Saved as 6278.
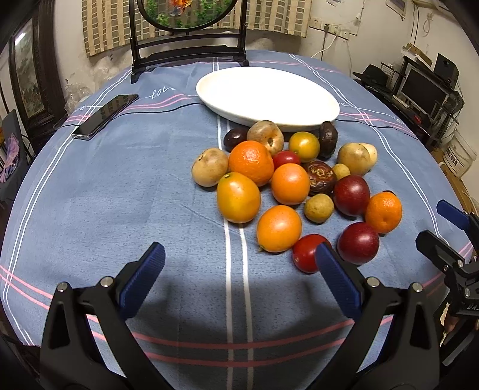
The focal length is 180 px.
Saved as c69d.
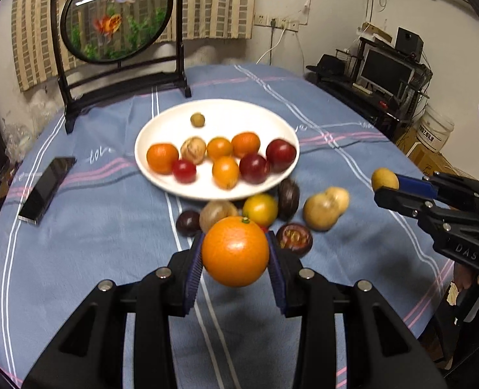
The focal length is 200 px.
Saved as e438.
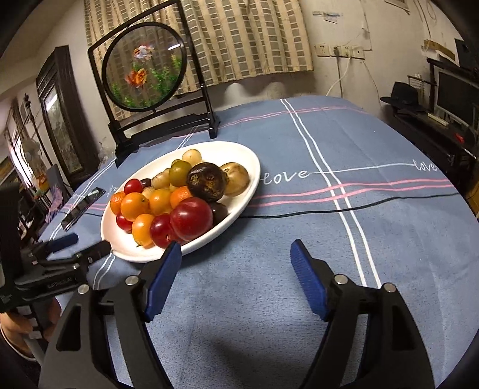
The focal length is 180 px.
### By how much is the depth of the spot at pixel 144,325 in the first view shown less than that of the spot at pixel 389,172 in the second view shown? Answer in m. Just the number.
0.038

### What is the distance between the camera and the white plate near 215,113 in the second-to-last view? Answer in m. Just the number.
0.369

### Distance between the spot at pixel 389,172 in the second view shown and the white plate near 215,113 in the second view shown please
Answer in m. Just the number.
0.328

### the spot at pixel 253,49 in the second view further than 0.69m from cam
Yes

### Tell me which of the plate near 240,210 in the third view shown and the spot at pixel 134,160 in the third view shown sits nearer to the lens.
plate near 240,210 in the third view shown

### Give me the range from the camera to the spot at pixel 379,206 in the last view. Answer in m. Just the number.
0.160

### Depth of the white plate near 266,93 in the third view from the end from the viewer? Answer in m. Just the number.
0.328

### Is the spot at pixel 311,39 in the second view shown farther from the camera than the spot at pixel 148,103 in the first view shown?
Yes

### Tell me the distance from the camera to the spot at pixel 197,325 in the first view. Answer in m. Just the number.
0.102

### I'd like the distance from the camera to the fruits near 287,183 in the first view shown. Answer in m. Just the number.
0.158

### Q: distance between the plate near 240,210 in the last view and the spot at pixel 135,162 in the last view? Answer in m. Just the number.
0.416

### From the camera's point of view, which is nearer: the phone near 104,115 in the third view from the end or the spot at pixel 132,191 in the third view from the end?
spot at pixel 132,191 in the third view from the end

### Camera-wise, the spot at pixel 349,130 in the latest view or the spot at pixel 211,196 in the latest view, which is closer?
spot at pixel 211,196 in the latest view

